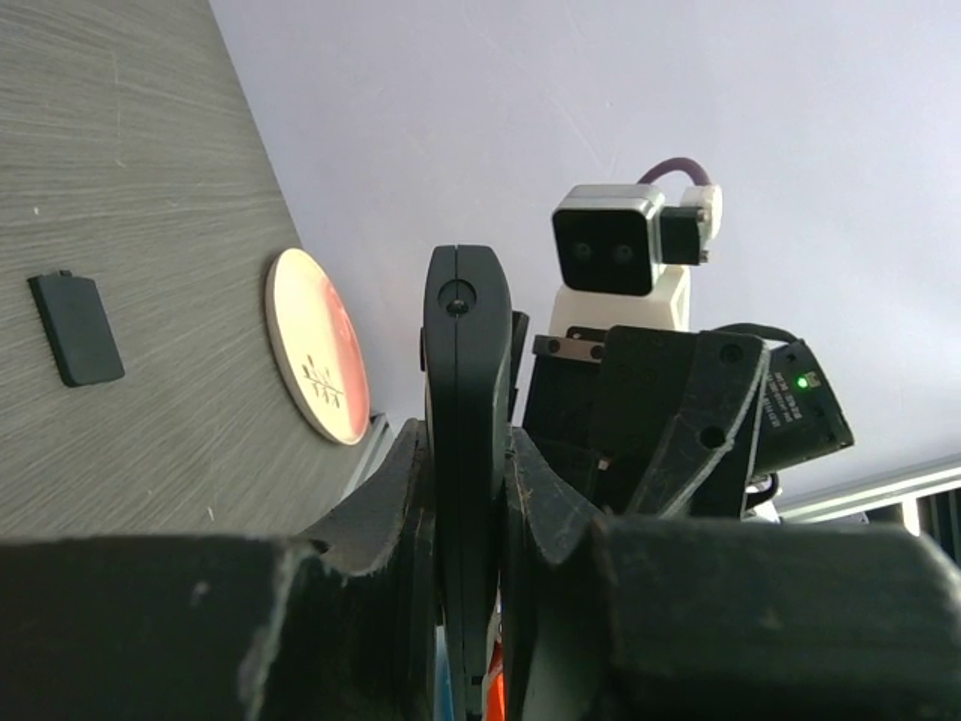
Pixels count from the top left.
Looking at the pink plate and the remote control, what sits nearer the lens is the remote control.
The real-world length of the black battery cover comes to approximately 6 cm.
